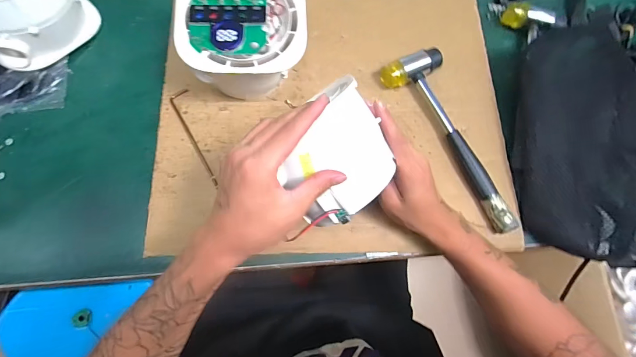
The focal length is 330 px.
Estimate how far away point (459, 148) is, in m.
0.40
